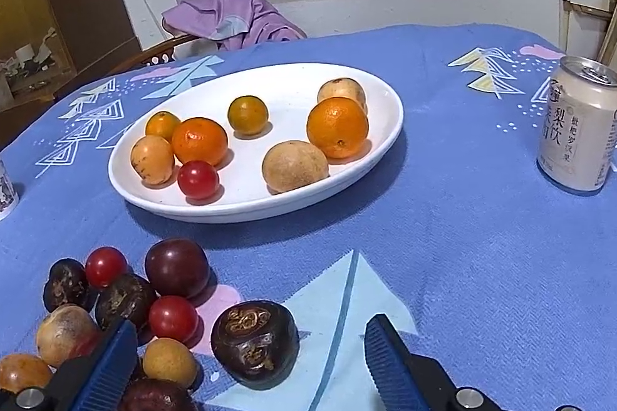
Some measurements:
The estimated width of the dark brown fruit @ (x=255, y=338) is 1.7 inches.
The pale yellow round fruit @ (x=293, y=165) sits 10.0 inches from the camera.
